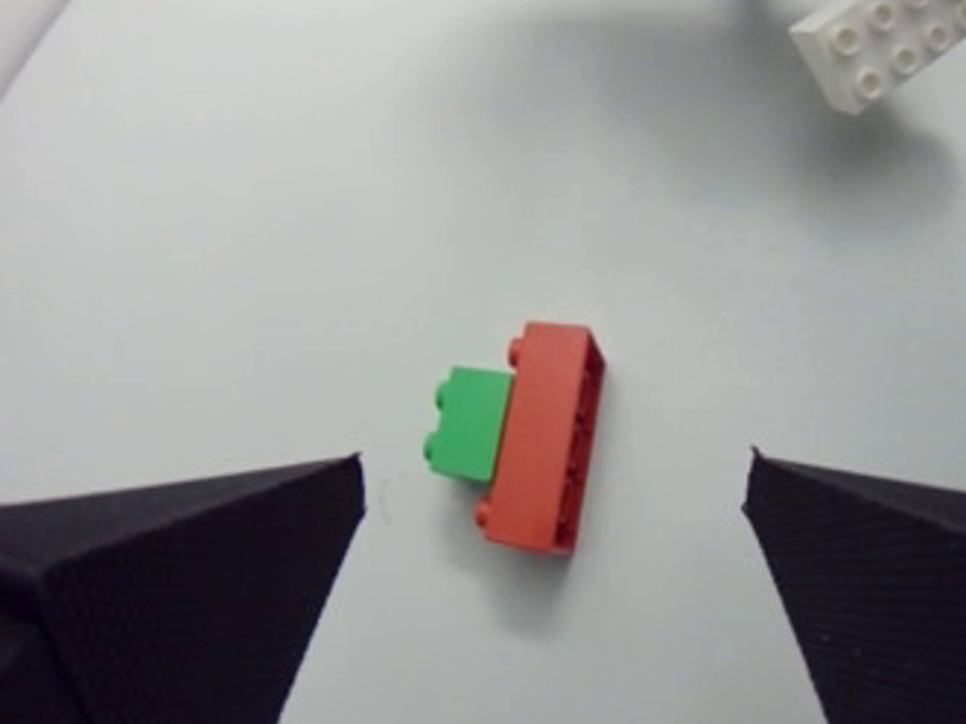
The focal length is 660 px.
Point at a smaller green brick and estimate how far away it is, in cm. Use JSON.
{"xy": [474, 395], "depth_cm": 18.5}
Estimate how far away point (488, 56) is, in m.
0.282
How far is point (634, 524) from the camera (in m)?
0.191
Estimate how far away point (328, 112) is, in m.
0.293
